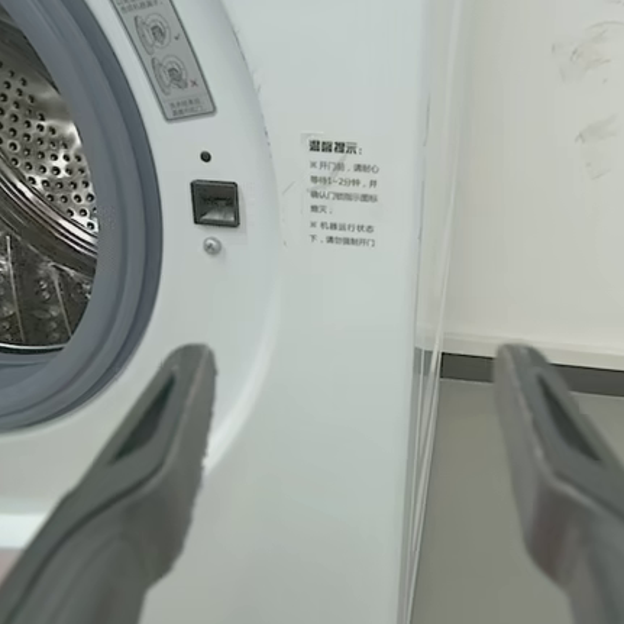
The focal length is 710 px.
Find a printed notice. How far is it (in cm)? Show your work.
Position in the image: (343, 175)
Endpoints: (341, 141), (341, 248)
Apparent span = 248 - 141 = 107 px
Physical span ≈ 4.7 cm
Distance from the camera = focal length × physical span / apparent span = 710 × 4.7 / 107 = 31.2 cm
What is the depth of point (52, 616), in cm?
6.7
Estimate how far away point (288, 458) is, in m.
0.388
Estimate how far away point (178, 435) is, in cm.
9.0
